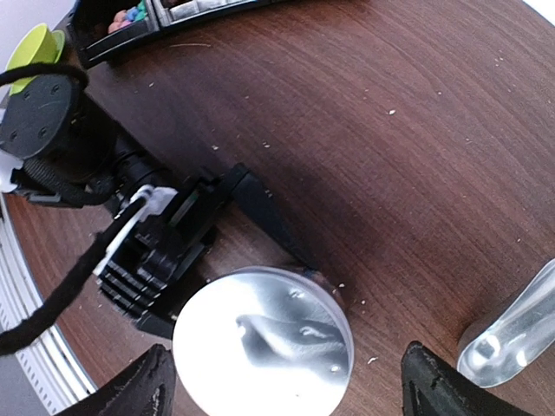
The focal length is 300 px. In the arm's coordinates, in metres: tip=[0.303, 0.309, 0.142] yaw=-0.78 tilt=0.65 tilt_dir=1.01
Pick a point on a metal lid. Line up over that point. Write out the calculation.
Metal lid: at (264, 347)
Going straight down, the gripper lands at: (297, 344)
Error right in the picture: about -0.014 m
Error up in the picture: about -0.001 m
Picture right, in the arm's axes = (cos(yaw), sin(yaw)) = (cos(-0.78), sin(-0.78)) = (0.711, -0.703)
Picture up, in the arm's axes = (-sin(yaw), cos(yaw)) = (0.703, 0.711)
Move = error right * picture right + error up * picture up = -0.014 * (0.711, -0.703) + (-0.001) * (0.703, 0.711) = (-0.011, 0.009) m
Target = tip + move = (0.303, 0.309) + (-0.011, 0.009) = (0.292, 0.318) m
Length of the move = sqrt((-0.011)^2 + 0.009^2) = 0.014 m
Lined up before the move (within 0.02 m)? 0.014 < 0.02, so yes
